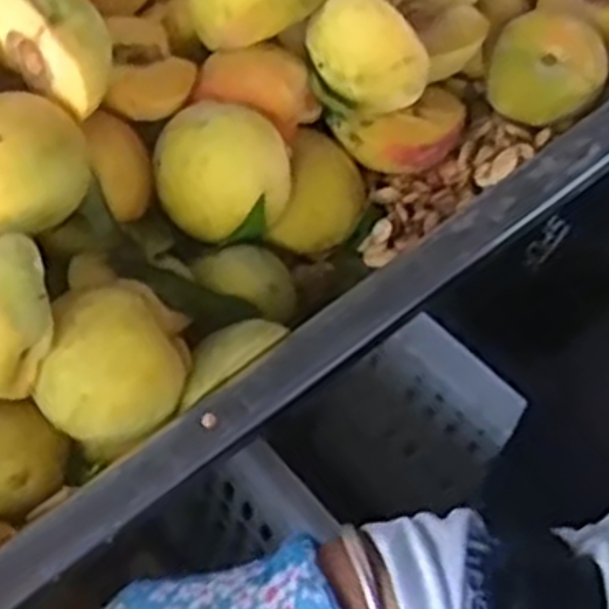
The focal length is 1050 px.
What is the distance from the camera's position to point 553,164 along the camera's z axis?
0.479 meters

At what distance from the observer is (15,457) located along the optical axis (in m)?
0.396

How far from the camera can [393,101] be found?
0.481 meters

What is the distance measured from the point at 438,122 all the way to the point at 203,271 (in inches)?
5.23

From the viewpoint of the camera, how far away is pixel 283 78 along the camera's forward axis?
0.472m

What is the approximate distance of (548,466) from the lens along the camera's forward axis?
890 mm

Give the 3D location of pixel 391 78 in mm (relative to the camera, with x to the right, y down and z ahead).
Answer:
(37, -99, 472)

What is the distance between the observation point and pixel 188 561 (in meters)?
0.827

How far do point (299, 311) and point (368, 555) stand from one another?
0.551ft

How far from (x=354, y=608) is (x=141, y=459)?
0.112 metres

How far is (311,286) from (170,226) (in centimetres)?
6.9

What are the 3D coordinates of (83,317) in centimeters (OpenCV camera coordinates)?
(-8.3, 0.5, 38.6)

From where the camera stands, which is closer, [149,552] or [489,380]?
[489,380]

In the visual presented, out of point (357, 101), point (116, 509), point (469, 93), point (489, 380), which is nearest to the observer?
point (116, 509)

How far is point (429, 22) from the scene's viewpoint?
517 mm

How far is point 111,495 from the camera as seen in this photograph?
37.8 centimetres

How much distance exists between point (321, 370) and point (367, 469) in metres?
0.426

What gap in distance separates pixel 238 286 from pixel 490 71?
17.1 cm

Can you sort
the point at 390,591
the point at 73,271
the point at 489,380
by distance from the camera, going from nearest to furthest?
the point at 390,591
the point at 73,271
the point at 489,380

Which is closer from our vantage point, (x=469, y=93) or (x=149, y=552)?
(x=469, y=93)

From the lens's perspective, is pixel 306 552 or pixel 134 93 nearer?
pixel 306 552

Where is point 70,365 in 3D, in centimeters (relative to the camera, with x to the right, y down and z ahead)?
(-8.8, 2.3, 38.4)

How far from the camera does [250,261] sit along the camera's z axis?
1.518 feet
